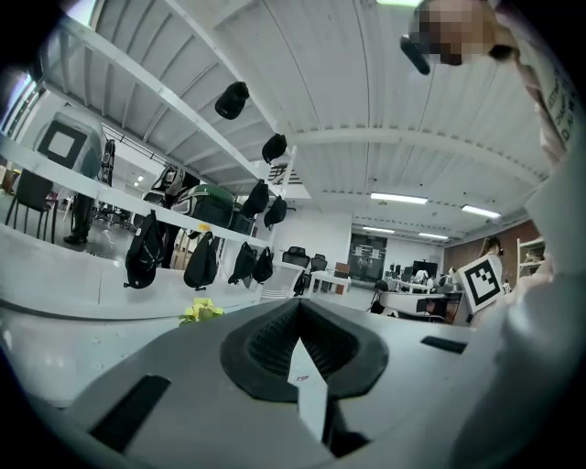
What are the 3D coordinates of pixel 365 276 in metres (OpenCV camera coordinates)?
(2.548, 1.581, 4.574)

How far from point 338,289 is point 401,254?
2795 millimetres

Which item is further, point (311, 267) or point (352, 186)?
point (311, 267)

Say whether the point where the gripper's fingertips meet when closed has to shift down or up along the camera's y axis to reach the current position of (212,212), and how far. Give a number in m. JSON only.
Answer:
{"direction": "up", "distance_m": 0.177}

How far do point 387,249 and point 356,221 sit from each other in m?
1.641

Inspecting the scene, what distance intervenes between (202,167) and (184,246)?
1749 mm

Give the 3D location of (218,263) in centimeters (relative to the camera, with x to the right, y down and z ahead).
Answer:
(-81.2, 32.4, 132.7)

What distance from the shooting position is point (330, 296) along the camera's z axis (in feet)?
11.847

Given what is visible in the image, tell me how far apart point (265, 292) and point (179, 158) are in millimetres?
1324

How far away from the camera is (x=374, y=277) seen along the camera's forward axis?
4496 mm

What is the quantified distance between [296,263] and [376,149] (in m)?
2.487

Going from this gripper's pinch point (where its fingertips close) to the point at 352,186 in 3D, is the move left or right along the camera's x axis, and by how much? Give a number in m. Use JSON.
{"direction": "right", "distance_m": 1.447}

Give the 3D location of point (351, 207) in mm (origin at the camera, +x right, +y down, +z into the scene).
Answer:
(1842, -837, 4353)

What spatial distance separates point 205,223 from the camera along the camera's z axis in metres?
0.575

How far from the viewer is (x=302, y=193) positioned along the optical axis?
4.273 m

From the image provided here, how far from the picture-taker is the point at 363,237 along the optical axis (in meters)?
4.754

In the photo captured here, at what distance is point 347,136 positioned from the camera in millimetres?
1700

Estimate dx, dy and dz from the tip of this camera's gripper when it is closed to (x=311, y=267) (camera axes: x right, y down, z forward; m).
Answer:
(0.504, 1.058, 4.140)

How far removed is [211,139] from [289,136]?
1.945 meters

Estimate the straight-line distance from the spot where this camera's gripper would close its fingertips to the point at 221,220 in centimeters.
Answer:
87.3

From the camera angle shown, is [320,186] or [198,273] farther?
[320,186]

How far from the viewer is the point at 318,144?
222.8cm

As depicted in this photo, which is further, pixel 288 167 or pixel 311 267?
pixel 311 267

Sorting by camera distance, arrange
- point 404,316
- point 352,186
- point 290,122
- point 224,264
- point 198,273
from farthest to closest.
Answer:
point 352,186 > point 290,122 > point 224,264 > point 198,273 > point 404,316

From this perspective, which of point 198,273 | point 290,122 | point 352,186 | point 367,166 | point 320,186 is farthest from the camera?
point 320,186

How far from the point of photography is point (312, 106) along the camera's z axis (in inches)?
59.68

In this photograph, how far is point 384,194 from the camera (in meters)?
2.496
